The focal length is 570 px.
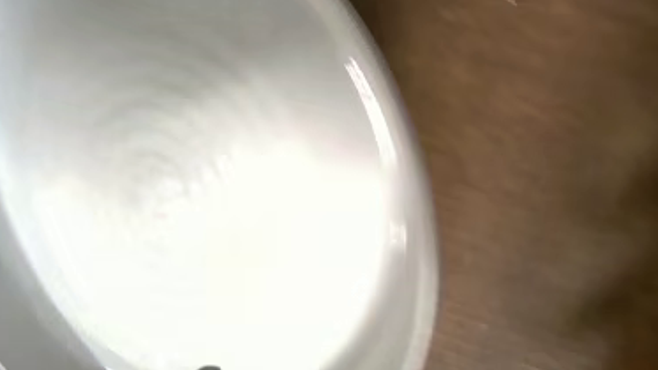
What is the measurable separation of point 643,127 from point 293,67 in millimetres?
104

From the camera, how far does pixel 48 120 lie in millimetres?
208

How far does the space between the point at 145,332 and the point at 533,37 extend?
16.8 centimetres

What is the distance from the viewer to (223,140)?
190mm

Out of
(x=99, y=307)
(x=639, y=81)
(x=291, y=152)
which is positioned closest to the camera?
(x=639, y=81)

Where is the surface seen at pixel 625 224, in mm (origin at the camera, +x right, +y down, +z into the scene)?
(88, 12, 163)

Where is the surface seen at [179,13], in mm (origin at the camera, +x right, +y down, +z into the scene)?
(-46, -54, 182)

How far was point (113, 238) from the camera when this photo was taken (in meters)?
0.210

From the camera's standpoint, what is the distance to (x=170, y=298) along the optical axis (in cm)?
20.9

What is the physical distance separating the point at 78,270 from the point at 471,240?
143mm

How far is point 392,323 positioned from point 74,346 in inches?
4.97

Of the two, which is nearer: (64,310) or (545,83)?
(545,83)

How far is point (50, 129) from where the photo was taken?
0.209 metres

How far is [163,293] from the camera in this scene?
20.9cm

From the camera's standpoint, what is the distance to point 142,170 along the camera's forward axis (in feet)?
0.661

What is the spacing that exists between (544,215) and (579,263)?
0.018 m

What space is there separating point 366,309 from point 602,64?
0.103 meters

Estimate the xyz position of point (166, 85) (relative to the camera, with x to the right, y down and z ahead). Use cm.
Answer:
(-5.2, -3.2, 19.1)

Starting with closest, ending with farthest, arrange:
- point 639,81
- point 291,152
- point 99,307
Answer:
point 639,81
point 291,152
point 99,307

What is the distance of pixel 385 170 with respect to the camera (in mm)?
174

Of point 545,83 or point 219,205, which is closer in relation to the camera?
point 545,83

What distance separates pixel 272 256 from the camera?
19.3 cm
